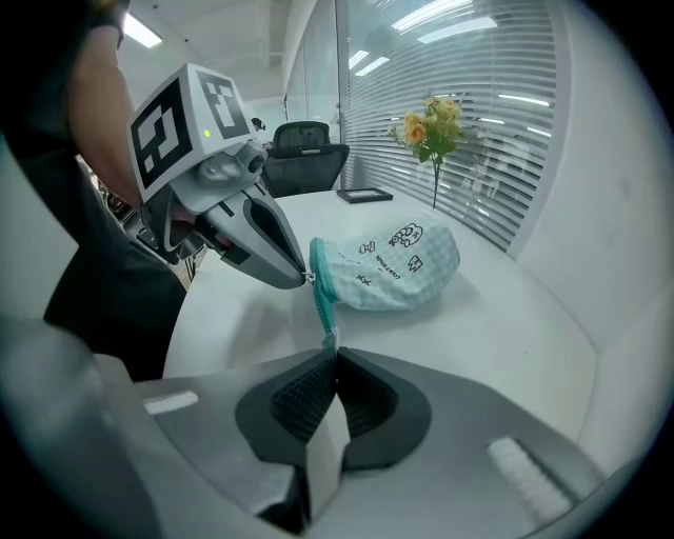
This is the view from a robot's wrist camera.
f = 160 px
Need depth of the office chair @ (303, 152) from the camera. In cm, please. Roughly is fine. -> Somewhere near 72 centimetres.
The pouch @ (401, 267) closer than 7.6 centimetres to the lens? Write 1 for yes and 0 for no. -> 0
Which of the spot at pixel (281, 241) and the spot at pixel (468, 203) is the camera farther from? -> It would be the spot at pixel (468, 203).
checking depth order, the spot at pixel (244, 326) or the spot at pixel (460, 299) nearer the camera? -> The spot at pixel (244, 326), by the look of it.
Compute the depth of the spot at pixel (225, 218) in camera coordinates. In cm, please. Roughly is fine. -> Close to 10 centimetres.
